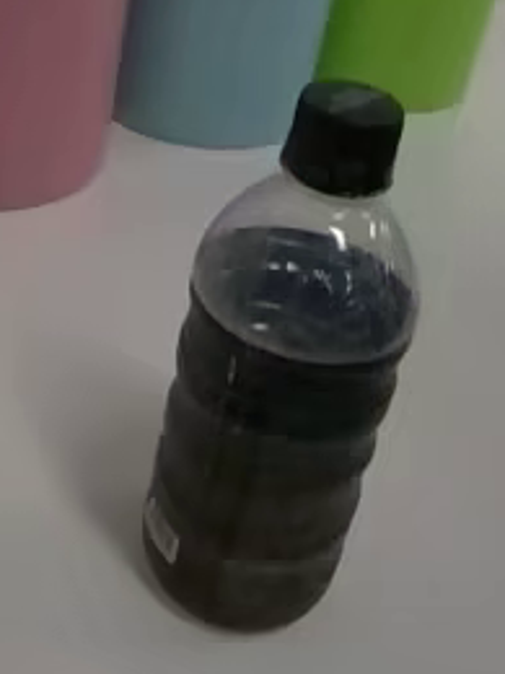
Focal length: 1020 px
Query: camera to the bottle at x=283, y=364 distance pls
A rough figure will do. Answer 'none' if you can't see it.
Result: ~12 in.
